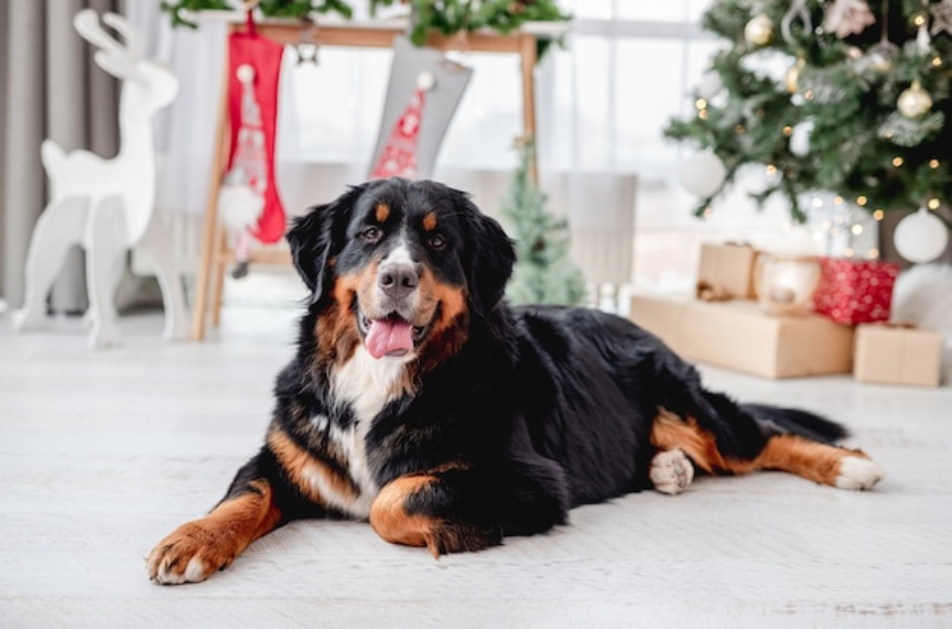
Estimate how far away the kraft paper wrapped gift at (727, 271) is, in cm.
469.1
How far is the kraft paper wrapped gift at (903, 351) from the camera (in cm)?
413.7
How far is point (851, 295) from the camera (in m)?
4.254
